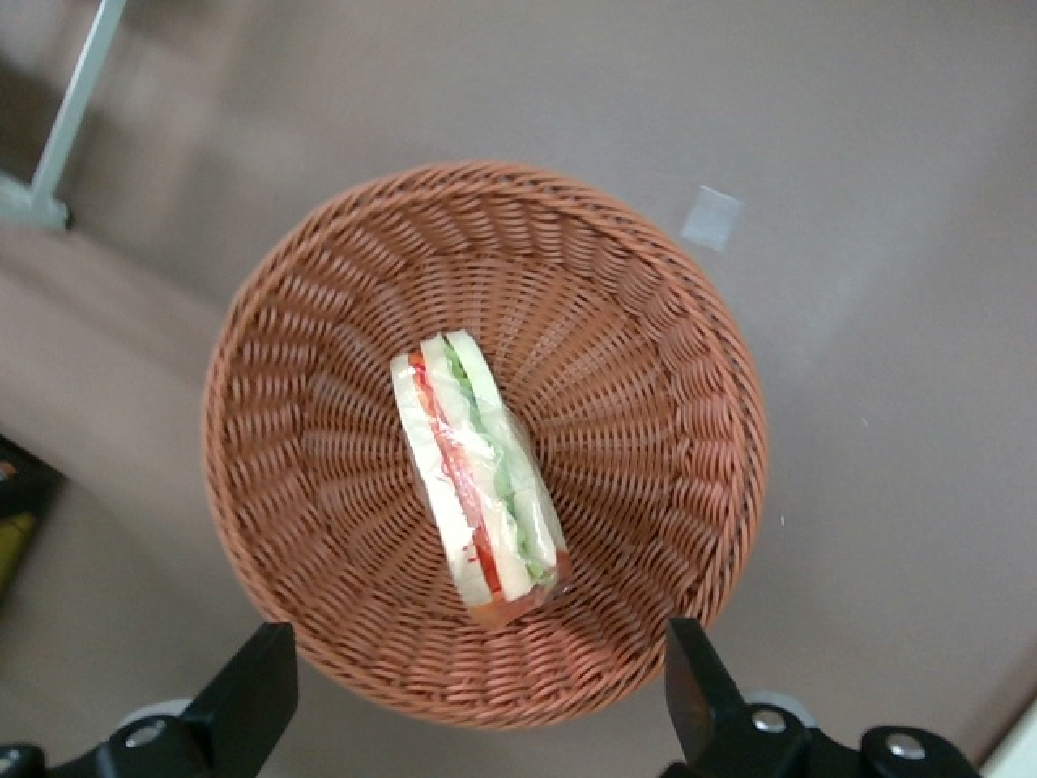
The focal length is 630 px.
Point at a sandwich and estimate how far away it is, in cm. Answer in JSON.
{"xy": [491, 506], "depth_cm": 27.9}
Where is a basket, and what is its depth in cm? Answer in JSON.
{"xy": [618, 355], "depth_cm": 35.0}
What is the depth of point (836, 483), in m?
0.358
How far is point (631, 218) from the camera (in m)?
0.296
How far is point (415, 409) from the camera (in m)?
0.306
